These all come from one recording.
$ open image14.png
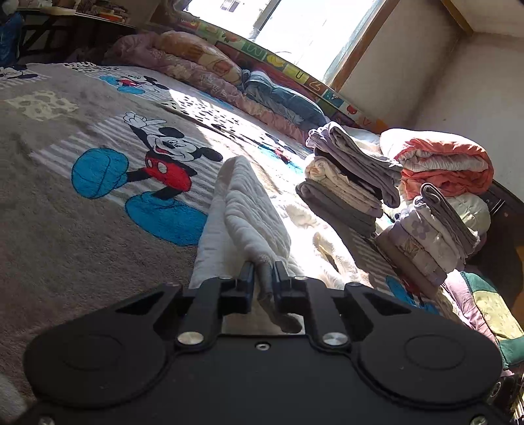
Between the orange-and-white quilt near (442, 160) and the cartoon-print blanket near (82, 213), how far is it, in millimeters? 1215 millimeters.
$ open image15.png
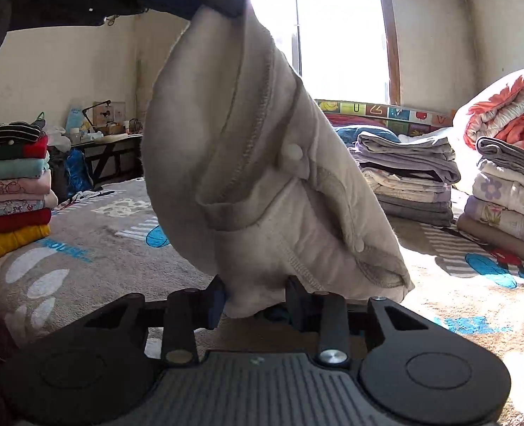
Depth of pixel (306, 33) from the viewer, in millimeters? 1679 millimeters.
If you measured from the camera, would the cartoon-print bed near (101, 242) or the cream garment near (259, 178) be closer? The cream garment.
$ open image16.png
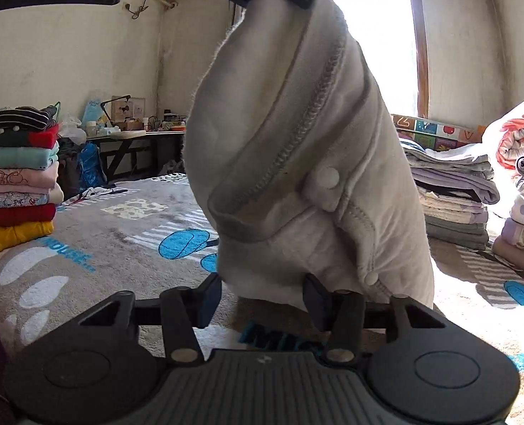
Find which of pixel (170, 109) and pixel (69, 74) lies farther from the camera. Pixel (170, 109).
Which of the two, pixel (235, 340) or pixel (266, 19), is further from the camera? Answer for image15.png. Pixel (266, 19).
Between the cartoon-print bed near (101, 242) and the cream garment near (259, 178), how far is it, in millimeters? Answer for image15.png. 428 millimeters.
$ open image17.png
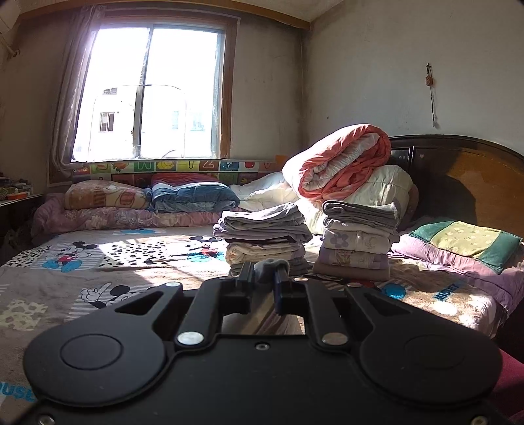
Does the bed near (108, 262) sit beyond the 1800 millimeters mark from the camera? No.
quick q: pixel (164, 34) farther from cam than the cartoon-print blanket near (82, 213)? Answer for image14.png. Yes.
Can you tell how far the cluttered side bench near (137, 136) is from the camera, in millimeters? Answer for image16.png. 1351 millimeters.
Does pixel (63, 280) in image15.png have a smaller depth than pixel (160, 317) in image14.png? No.
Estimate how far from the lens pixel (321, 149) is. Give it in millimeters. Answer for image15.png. 125 millimeters.
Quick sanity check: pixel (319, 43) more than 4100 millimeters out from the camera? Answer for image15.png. No.
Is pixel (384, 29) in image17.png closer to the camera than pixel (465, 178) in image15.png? No.
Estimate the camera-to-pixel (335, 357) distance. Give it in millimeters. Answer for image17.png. 52 millimeters.
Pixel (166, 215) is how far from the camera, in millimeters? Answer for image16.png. 558 millimeters.
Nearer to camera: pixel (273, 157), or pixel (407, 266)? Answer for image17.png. Pixel (407, 266).
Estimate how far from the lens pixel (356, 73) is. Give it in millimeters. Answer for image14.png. 1570 millimeters.
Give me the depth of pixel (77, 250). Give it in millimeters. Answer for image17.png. 818 millimeters.
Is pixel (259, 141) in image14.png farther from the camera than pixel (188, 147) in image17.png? No.
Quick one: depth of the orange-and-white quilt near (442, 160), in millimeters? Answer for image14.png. 865 millimeters.
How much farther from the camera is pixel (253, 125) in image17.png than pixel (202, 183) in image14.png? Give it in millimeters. 1650 millimeters.
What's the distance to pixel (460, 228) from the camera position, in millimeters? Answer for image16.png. 452 millimeters.
